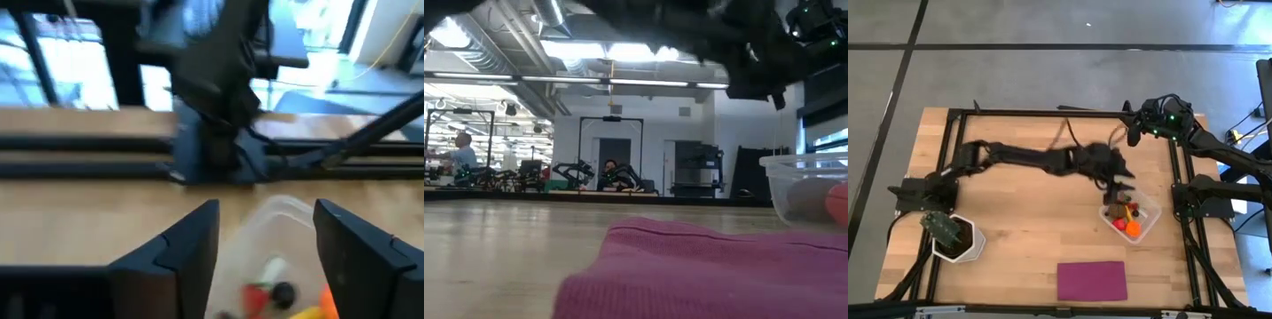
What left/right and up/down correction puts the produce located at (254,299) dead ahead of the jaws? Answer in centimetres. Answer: 0.1cm to the left; 14.5cm down
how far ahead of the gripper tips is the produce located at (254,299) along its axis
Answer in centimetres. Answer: 10.0cm
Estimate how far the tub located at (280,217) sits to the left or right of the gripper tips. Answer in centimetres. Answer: 2.6cm to the right
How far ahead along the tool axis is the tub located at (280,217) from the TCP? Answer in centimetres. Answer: 14.7cm
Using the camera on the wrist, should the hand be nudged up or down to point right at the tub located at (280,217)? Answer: down
